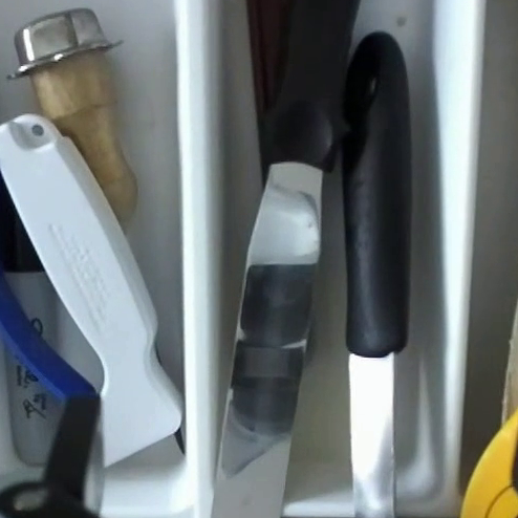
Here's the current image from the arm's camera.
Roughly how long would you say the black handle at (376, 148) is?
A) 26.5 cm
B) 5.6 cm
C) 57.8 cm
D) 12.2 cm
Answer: D
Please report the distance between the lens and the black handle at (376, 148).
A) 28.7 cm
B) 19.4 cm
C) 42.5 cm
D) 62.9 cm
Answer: A
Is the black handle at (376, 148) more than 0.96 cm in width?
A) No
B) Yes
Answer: B
